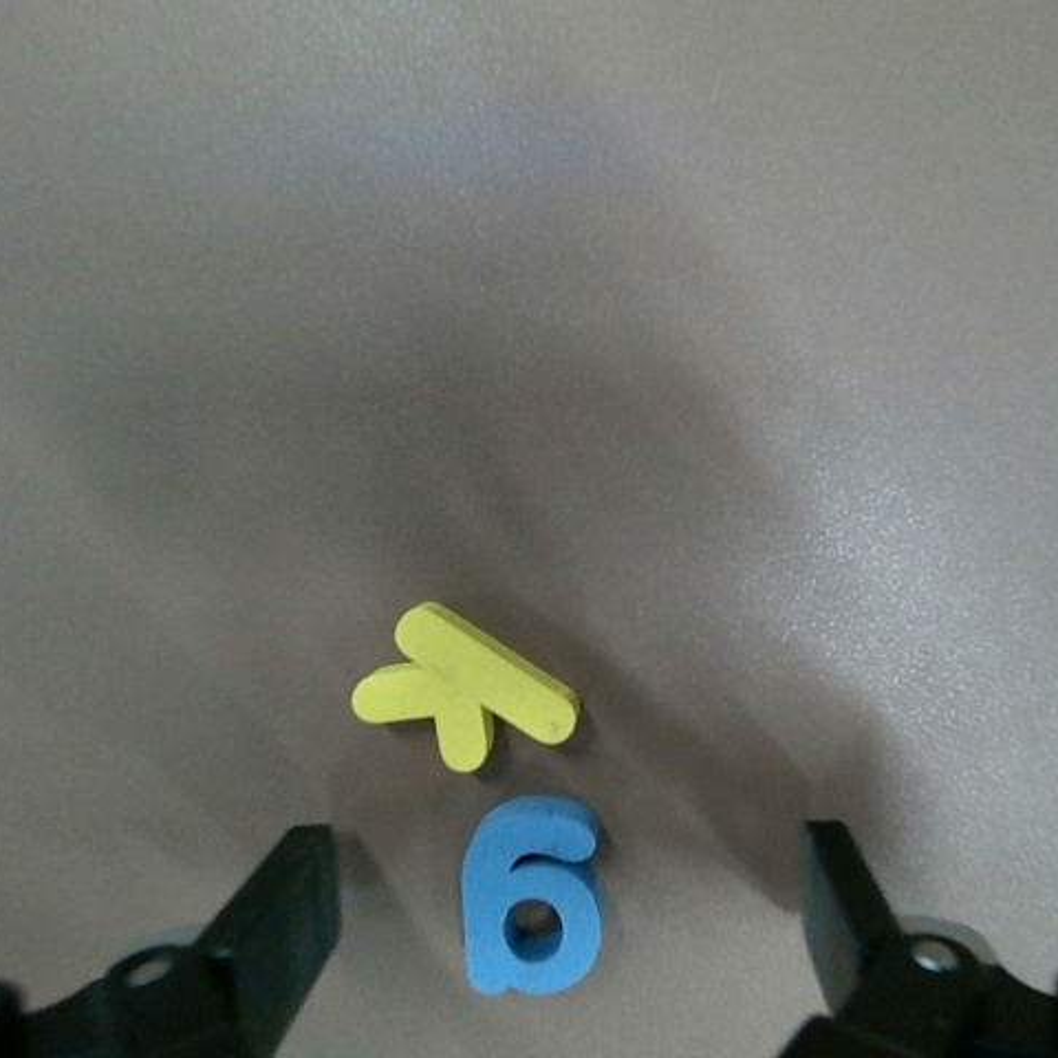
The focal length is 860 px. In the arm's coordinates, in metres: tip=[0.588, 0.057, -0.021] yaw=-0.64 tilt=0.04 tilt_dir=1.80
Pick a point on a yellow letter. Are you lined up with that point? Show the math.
Yellow letter: pixel (461, 688)
Spot straight below the gripper: (570, 843)
Offset right in the image ≈ -0.015 m
Offset up in the image ≈ 0.036 m
Image right, in the arm's axes = (cos(yaw), sin(yaw)) = (cos(-0.64), sin(-0.64)) = (0.802, -0.597)
Image up, in the arm's axes = (-sin(yaw), cos(yaw)) = (0.597, 0.802)
Move = offset right * image right + offset up * image up = -0.015 * (0.802, -0.597) + 0.036 * (0.597, 0.802) = (0.009, 0.038) m
Target = tip + move = (0.588, 0.057) + (0.009, 0.038) = (0.597, 0.095) m
Distance to move = sqrt(0.009^2 + 0.038^2) = 0.039 m
Lined up (within 0.02 m)? 0.039 >= 0.02, so no
